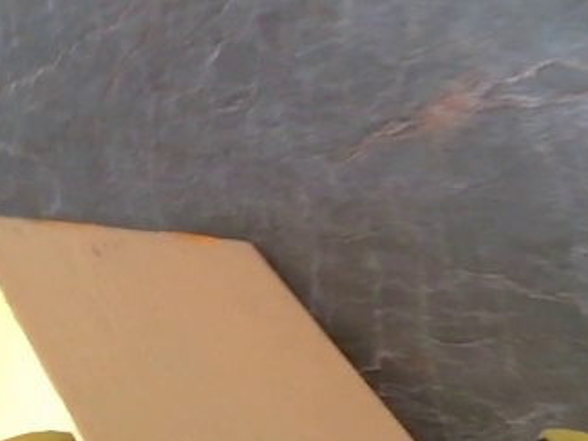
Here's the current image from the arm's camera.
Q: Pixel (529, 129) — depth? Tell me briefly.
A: Approximately 18.4 centimeters.
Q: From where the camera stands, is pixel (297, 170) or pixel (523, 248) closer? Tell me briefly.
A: Should be pixel (523, 248).
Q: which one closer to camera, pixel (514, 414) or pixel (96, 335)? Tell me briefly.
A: Pretty sure it's pixel (96, 335).
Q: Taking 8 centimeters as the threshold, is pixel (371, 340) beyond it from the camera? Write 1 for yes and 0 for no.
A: 1
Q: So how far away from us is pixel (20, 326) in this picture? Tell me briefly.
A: It's 12.8 centimeters away.
